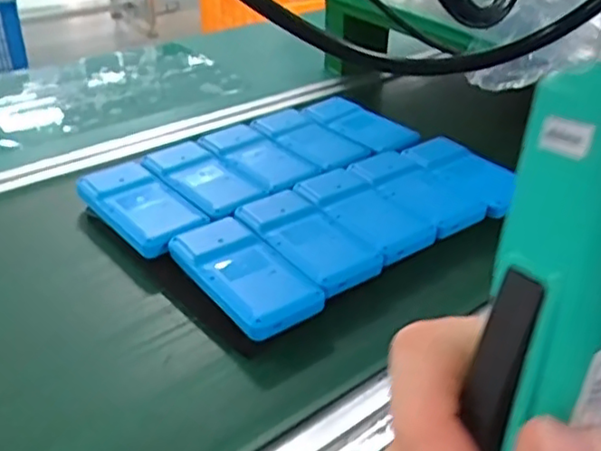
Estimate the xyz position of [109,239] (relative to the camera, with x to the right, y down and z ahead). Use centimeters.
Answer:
(-17.4, 1.3, 57.8)

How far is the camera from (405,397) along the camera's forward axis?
0.136 metres

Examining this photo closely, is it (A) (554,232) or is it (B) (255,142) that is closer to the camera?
(A) (554,232)

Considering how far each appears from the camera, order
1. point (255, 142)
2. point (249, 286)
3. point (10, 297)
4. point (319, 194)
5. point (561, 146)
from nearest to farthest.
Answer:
point (561, 146) < point (249, 286) < point (10, 297) < point (319, 194) < point (255, 142)

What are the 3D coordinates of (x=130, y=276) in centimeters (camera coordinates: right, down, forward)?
(-14.4, 4.3, 53.7)

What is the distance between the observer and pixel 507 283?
125 millimetres

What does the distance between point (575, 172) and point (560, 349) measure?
1.38 inches

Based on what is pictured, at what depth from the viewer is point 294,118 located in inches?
30.20

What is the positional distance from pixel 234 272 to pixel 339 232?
0.372 feet

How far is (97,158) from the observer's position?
2.114 feet

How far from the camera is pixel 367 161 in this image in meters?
0.685

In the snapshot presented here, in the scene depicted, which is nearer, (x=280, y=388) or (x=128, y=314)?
(x=280, y=388)

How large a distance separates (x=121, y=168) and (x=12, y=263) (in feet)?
0.446

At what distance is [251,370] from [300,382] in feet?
0.122

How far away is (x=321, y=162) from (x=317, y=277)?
0.199 meters

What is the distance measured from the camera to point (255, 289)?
491 millimetres

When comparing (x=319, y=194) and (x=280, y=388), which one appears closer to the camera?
(x=280, y=388)

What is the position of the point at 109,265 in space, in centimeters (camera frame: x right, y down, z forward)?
(-16.7, 3.5, 55.2)

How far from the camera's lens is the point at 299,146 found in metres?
0.709

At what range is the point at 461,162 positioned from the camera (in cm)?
67.7

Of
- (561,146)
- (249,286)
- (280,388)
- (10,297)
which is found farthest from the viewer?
(10,297)

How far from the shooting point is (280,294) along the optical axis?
0.487 meters

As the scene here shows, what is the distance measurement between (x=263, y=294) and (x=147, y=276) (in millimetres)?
113
